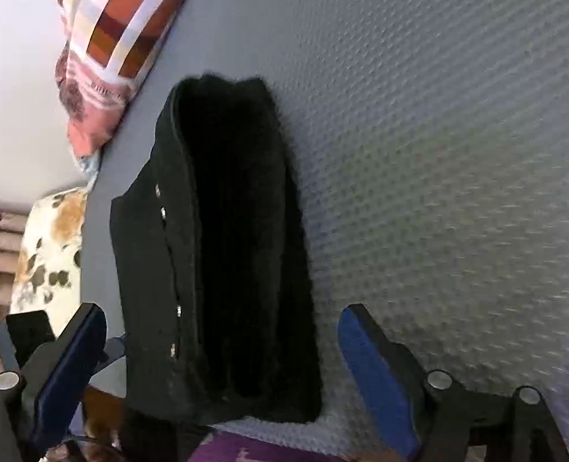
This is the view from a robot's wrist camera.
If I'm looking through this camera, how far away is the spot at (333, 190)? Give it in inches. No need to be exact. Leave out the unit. 7
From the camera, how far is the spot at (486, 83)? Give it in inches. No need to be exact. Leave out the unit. 4
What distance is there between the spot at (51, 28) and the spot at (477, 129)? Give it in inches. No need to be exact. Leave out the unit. 31
